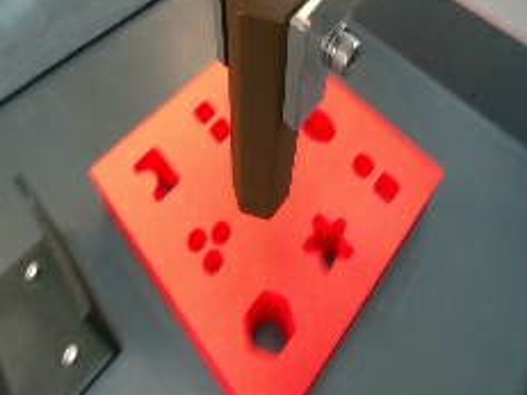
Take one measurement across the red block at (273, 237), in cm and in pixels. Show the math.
Real size: about 23.0 cm
Opposite edges: (141, 124), (358, 310)
Size in the image = sqrt((358 - 141)^2 + (310 - 124)^2) = 286 px
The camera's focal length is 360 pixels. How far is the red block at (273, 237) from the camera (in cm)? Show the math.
Depth = focal length * real size / size in the image = 360 * 23.0 / 286 = 29.0 cm
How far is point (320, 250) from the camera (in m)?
0.321
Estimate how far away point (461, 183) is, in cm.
37.2
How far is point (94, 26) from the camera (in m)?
0.479
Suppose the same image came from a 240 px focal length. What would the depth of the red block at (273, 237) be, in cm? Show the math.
Depth = focal length * real size / size in the image = 240 * 23.0 / 286 = 19.3 cm
